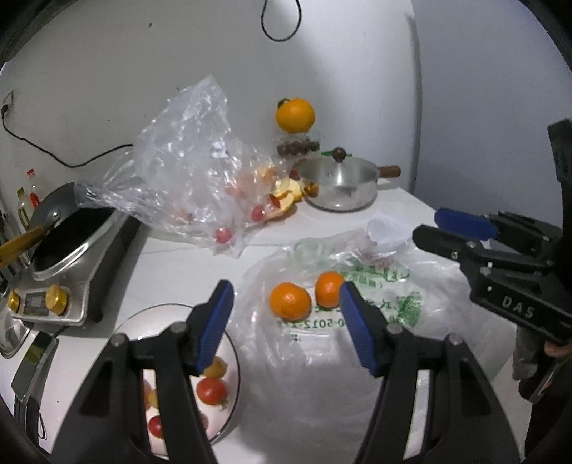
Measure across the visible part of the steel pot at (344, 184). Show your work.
Actual size ≈ 17.0 cm
Opposite edges: (296, 167), (377, 193)
Apparent size = √((377 − 296)² + (193 − 167)²) = 85 px
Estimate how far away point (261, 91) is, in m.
0.512
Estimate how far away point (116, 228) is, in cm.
29.4
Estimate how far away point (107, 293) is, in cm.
27.3
